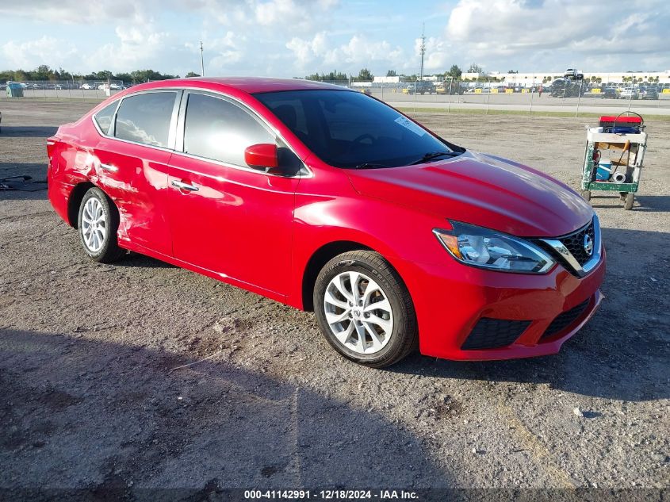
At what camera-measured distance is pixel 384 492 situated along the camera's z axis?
235cm

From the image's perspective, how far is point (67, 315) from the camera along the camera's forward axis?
13.5 ft

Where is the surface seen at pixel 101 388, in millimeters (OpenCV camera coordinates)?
(-1313, 773, 3131)

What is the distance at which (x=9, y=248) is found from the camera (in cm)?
566

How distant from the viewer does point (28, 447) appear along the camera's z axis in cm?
263

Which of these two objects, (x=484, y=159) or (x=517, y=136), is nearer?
(x=484, y=159)

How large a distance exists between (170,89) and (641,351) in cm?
393

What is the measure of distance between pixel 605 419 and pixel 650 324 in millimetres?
1402

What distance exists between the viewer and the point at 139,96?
4.76m

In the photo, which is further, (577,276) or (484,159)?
(484,159)

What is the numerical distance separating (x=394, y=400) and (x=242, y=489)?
1.01 m

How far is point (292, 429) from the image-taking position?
2771 mm

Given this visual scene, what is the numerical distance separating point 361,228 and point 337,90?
1.87 meters

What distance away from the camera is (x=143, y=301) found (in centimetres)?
438

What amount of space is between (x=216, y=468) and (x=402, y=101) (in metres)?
41.9

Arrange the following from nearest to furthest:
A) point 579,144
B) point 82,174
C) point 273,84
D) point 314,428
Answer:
point 314,428, point 273,84, point 82,174, point 579,144

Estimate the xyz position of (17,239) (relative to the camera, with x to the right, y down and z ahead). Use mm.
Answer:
(-3420, -128, 5992)

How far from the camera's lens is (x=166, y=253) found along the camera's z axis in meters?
4.40

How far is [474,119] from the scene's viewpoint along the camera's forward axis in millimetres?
25453

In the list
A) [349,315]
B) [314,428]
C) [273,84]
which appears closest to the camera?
[314,428]

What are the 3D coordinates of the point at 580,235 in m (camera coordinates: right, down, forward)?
(1.46, -0.09, 3.31)

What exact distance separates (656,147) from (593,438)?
13.7 meters

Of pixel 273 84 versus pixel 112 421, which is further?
pixel 273 84
